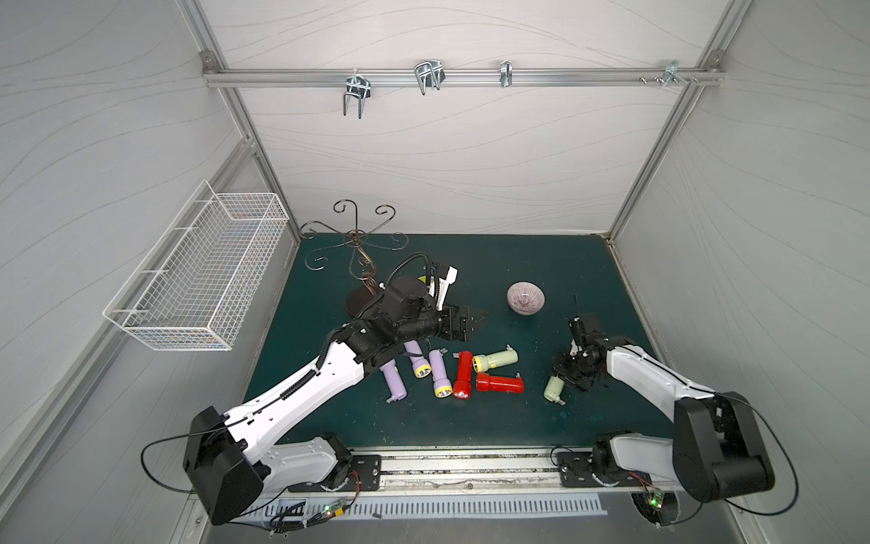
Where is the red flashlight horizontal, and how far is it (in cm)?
(495, 384), 85.0 cm
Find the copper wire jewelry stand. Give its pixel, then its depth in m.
(362, 303), 1.019 m
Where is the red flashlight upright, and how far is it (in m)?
(462, 386), 0.857 m
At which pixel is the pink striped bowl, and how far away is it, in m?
(527, 298), 1.046 m
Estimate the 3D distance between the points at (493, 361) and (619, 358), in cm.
36.0
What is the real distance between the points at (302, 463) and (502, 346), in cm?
56.7
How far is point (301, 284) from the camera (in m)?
1.09
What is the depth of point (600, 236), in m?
1.26
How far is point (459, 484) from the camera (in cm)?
73.9
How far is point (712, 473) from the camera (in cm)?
41.6
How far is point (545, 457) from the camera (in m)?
0.79
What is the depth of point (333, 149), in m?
1.00
